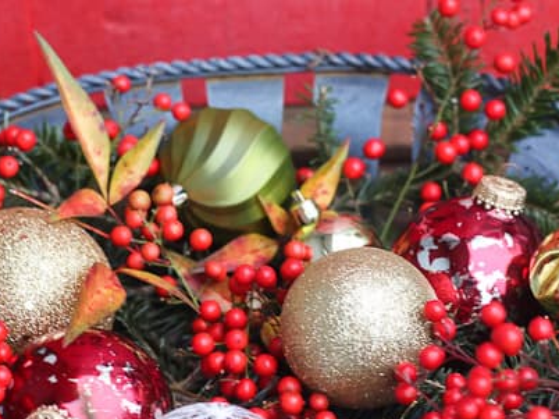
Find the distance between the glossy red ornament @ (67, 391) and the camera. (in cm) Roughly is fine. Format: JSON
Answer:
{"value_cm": 60}
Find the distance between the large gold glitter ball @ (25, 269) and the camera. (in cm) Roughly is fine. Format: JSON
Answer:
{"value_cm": 63}
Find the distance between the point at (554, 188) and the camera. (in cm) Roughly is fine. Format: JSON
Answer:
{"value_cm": 73}
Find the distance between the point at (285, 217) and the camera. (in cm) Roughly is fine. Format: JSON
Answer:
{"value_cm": 69}
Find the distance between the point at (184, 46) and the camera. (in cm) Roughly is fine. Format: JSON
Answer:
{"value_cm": 83}
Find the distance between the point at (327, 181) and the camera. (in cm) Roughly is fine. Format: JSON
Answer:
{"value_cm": 70}
